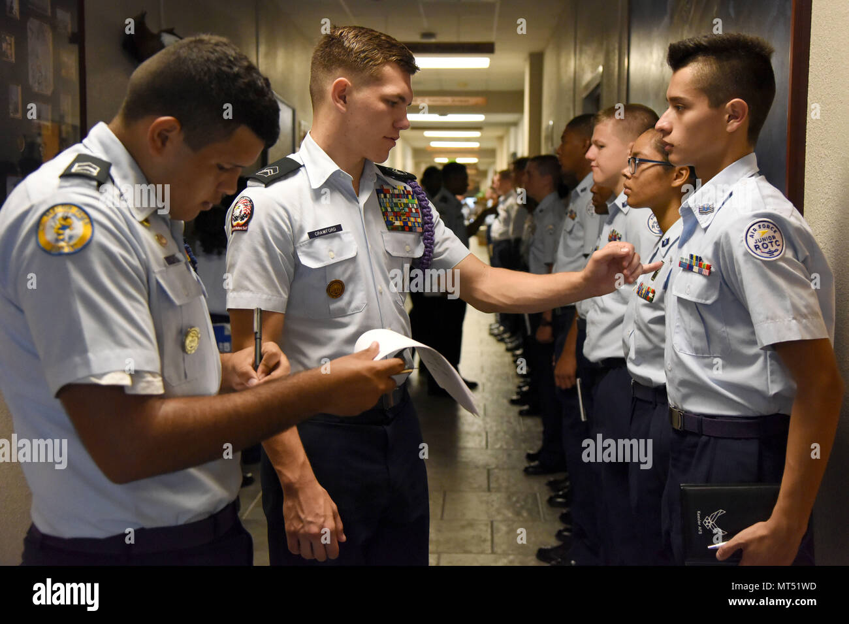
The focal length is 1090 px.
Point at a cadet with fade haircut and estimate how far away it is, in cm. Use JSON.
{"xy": [359, 298], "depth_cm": 236.1}
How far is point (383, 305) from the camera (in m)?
2.403
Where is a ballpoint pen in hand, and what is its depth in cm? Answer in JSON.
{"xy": [257, 337], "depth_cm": 216.6}
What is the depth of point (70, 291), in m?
1.698
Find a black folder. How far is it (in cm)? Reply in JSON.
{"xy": [721, 516], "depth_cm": 216.3}
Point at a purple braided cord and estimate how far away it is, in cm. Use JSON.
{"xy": [426, 223], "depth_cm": 252.7}
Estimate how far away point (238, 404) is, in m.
1.787
